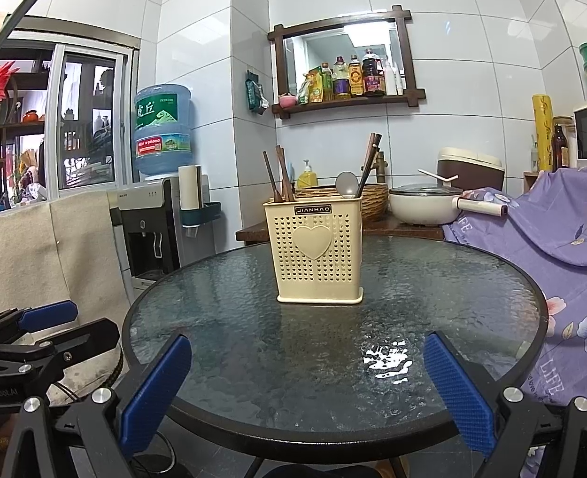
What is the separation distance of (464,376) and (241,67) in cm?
140.2

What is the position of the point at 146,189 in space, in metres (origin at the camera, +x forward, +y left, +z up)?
(1.019, 0.578, 0.197)

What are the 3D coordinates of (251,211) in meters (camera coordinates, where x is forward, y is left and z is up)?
(1.295, 0.188, 0.127)

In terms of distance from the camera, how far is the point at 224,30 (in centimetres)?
106.0

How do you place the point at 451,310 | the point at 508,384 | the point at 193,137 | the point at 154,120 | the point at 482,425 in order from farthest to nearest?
1. the point at 193,137
2. the point at 154,120
3. the point at 451,310
4. the point at 508,384
5. the point at 482,425

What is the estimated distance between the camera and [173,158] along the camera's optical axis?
3.604 ft

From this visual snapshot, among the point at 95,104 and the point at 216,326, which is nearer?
the point at 216,326

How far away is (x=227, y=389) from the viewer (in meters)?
0.252

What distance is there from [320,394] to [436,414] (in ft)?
0.353

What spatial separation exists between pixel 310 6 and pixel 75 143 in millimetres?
1419

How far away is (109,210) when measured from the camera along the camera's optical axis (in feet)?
3.610

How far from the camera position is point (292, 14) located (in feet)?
4.285

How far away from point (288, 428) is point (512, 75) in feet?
5.403

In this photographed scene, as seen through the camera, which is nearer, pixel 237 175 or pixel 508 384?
pixel 508 384

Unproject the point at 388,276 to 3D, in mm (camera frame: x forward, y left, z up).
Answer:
(525, -180, -71)

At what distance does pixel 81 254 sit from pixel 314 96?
1278 mm

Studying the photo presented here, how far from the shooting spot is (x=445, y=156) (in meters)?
1.040

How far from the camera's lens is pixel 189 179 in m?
1.024

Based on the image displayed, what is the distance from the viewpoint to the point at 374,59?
3.730ft

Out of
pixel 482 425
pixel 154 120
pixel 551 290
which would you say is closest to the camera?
pixel 482 425

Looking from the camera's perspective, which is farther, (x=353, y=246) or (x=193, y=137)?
(x=193, y=137)

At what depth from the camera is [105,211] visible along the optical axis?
1.081m

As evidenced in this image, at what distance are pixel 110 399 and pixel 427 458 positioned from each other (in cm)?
101.9
